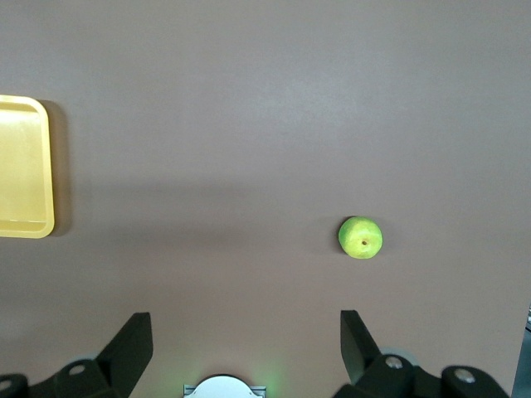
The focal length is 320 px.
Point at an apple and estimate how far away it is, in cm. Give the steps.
Position in the image: (359, 237)
Edge pixels: (338, 237), (382, 237)
Size in pixels = 382 - 338 = 44 px
Actual size ≈ 8.4 cm
Depth = focal length * actual size / size in pixels = 320 * 8.4 / 44 = 61.1 cm
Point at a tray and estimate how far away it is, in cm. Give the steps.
Position in the image: (36, 165)
Edge pixels: (27, 97), (27, 237)
Size in pixels = 237 - 97 = 140 px
Actual size ≈ 26.4 cm
Depth = focal length * actual size / size in pixels = 320 * 26.4 / 140 = 60.3 cm
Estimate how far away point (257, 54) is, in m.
0.59
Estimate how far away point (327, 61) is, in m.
0.60
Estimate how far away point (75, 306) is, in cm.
68.4
